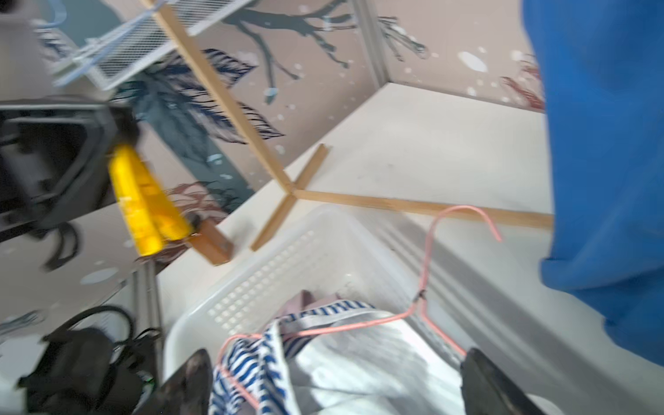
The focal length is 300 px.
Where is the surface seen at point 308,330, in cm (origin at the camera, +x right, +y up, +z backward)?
(-2.3, -11.3, -30.1)

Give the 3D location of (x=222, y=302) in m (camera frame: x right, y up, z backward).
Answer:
(-0.141, -0.114, -0.389)

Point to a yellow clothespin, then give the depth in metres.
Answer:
[144,203], 0.153 metres

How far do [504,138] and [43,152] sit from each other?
0.559 meters

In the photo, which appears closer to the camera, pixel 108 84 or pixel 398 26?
pixel 108 84

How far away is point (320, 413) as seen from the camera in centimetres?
23.7

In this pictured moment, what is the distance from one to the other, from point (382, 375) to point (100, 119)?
0.247m

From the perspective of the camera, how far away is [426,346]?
262 millimetres

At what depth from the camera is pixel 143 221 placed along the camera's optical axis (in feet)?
0.501

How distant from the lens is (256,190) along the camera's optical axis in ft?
2.534

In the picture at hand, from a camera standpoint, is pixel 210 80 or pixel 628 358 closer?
pixel 628 358

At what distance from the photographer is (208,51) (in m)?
0.593

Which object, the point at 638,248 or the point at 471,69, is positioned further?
the point at 471,69

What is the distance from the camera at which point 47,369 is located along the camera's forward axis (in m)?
0.358

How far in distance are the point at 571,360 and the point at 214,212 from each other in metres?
0.698

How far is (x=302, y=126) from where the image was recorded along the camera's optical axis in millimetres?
765

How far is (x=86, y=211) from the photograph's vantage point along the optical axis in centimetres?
17.1

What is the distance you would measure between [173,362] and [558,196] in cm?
42.8
